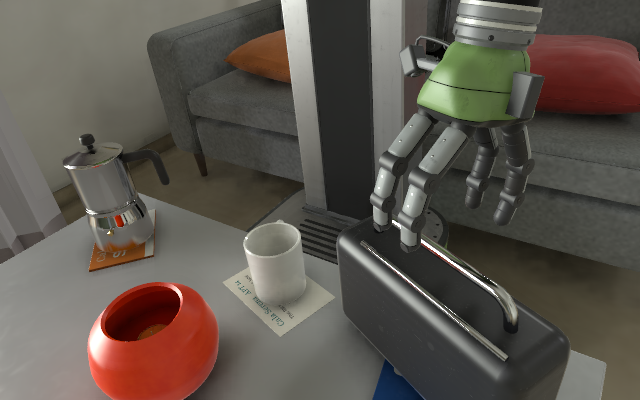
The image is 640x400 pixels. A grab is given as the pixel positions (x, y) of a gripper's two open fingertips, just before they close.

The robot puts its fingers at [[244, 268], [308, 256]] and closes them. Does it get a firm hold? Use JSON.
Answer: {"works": true}

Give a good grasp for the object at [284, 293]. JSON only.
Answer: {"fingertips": [[243, 262], [306, 249]]}

